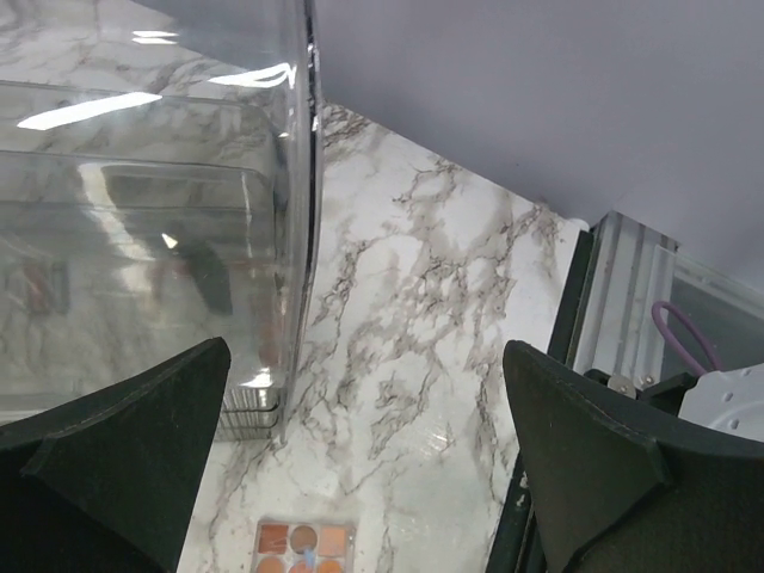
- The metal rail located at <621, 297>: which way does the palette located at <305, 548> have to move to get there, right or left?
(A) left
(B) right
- (B) right
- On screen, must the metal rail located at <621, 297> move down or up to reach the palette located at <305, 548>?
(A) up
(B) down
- (B) down
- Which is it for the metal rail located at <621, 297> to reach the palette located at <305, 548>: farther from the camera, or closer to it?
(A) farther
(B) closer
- (B) closer
